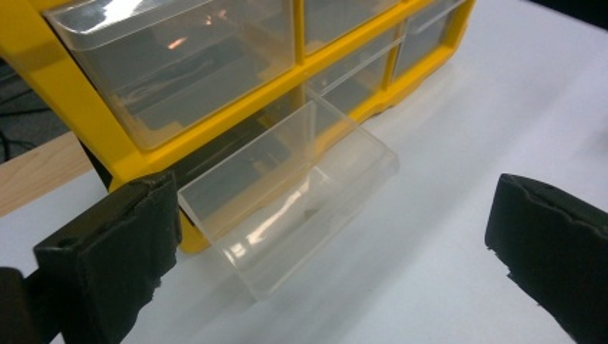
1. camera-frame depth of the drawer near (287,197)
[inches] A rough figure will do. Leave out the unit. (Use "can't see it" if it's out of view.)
12
